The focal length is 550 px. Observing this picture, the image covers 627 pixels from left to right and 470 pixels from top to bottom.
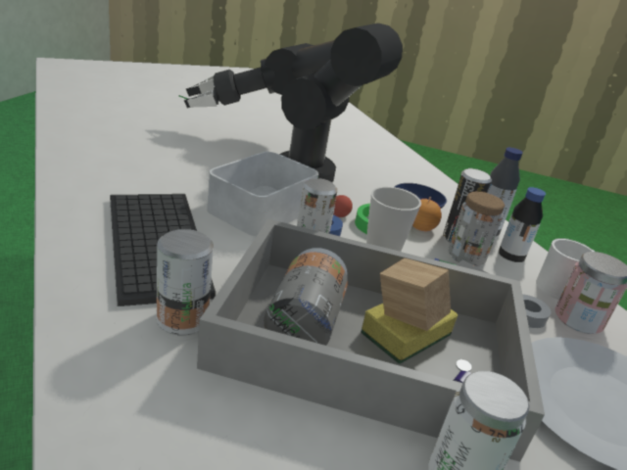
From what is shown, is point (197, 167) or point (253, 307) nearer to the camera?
point (253, 307)

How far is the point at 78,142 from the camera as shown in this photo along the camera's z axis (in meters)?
1.16

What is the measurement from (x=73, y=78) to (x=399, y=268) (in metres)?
1.21

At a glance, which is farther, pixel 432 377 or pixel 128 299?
pixel 128 299

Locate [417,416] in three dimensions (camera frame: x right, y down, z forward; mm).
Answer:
(115, 201, 608)

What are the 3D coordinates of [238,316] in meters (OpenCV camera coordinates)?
(-0.101, 0.110, 0.741)

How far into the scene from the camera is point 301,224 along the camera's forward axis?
33.35 inches

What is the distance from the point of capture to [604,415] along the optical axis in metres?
0.68

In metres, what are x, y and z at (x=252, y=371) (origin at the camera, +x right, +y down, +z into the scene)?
(-0.071, 0.157, 0.633)

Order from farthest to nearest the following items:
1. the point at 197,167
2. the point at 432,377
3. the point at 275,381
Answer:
the point at 197,167
the point at 275,381
the point at 432,377

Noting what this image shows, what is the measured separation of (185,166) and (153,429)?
2.178 ft

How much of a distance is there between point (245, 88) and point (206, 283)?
2.191ft

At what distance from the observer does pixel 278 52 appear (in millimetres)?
1167

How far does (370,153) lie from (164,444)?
952 mm

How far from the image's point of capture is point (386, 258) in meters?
0.81

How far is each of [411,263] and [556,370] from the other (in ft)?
0.81

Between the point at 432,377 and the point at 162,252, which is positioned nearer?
the point at 432,377

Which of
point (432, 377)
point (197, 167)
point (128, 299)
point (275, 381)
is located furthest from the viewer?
point (197, 167)

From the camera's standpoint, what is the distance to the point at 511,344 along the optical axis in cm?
70.4

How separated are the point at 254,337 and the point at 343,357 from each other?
0.10 meters

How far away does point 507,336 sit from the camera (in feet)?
2.40

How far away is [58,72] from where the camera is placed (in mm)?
1535

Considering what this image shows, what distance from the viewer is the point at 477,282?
792 millimetres
